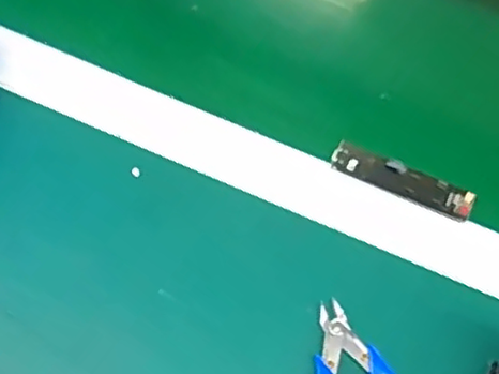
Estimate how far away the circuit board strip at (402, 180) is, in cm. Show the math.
Opposite edges: (332, 152), (472, 209)
Actual size ≈ 9.7 cm
Size in the image = √((472 - 332)² + (209 - 152)²) = 151 px
Focal length ≈ 690 px
Distance = focal length × actual size / size in the image = 690 × 9.7 / 151 = 44.3 cm
